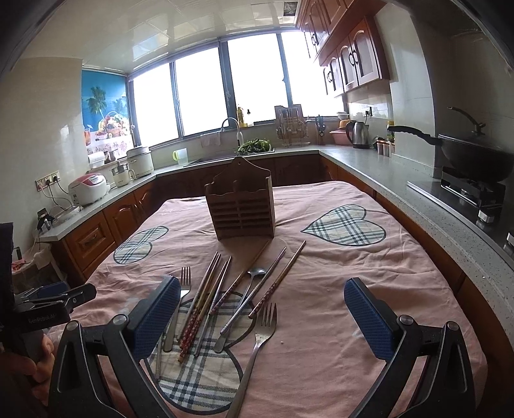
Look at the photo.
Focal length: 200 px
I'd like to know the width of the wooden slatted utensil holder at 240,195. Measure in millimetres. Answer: 148 millimetres wide.
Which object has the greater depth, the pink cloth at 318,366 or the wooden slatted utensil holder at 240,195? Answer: The wooden slatted utensil holder, it's more distant.
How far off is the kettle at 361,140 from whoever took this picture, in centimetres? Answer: The kettle at 361,140 sits about 133.0 centimetres away.
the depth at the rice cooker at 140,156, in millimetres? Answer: It's about 1549 millimetres away.
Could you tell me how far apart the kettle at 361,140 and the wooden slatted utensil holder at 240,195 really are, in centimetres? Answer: ~136.8 centimetres
